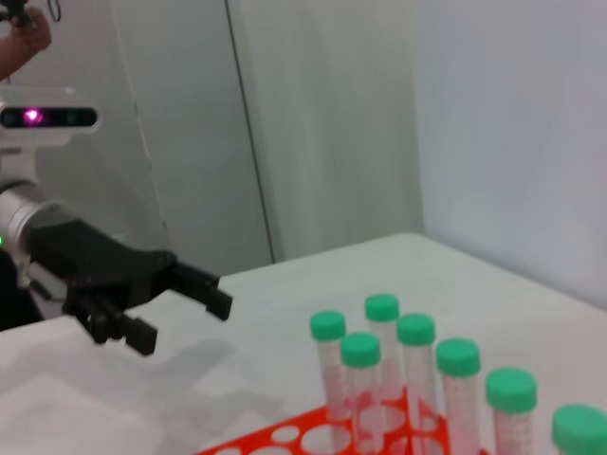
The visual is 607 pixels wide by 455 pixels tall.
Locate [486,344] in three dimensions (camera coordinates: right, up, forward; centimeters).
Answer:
(16.9, -11.1, 55.5)

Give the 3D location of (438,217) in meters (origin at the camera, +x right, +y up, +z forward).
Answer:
(0.188, 0.017, 0.840)

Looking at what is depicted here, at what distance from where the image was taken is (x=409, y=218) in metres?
0.97

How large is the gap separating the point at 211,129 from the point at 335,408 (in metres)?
1.60

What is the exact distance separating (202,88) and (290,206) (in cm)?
51.7

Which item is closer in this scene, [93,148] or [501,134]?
[501,134]

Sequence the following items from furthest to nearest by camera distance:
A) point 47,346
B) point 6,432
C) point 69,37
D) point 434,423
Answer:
point 69,37
point 47,346
point 6,432
point 434,423

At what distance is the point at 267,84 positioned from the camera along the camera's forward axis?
4.993ft

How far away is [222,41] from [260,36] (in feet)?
1.04

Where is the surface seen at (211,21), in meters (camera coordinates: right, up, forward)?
(-0.299, 0.628, 1.748)

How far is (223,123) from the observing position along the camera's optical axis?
1.83 m

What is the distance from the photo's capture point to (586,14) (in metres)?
0.53

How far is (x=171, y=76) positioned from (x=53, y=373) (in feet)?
4.46

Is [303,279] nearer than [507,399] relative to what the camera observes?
No

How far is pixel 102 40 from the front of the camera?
1.75 meters

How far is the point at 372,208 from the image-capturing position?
1096mm

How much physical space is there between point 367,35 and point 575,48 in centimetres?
47.0

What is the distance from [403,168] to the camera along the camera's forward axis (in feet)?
3.12

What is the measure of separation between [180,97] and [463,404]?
1682 mm

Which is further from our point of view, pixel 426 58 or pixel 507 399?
pixel 426 58

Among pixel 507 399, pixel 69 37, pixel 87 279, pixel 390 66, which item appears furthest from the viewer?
pixel 69 37

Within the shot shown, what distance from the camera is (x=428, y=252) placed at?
2.685 feet

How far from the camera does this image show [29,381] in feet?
1.92
